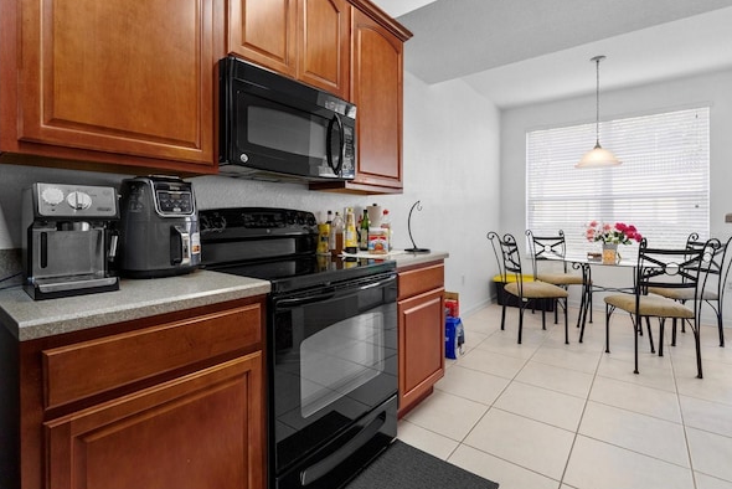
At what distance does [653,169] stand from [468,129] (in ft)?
7.28

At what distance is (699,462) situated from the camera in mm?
1832

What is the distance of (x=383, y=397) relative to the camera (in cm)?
188

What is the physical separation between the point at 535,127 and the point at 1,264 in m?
5.65

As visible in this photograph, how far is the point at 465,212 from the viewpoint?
4.48 metres

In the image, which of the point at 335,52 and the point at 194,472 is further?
the point at 335,52

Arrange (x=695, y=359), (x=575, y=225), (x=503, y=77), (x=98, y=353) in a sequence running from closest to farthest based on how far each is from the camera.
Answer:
1. (x=98, y=353)
2. (x=695, y=359)
3. (x=503, y=77)
4. (x=575, y=225)

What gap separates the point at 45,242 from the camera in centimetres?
103

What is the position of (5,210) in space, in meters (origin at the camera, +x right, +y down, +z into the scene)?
(-1.21, -0.12, 1.23)

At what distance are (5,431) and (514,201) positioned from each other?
5575 mm

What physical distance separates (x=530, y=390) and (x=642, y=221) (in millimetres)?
3297

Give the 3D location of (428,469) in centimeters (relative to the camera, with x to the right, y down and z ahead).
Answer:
(28, 102, 176)

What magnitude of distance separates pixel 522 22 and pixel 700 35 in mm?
2102

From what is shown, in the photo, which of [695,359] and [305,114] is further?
[695,359]

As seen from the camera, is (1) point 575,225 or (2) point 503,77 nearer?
(2) point 503,77

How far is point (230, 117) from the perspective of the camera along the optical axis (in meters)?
1.46

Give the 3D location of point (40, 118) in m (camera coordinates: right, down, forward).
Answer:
(-0.93, -0.36, 1.05)

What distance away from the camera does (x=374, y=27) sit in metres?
2.24

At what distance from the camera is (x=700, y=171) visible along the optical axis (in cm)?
432

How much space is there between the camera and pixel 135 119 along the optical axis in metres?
1.24

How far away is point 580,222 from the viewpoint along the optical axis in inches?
199

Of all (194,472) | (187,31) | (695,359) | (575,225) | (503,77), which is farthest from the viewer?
(575,225)

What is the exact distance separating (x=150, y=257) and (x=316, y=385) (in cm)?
78
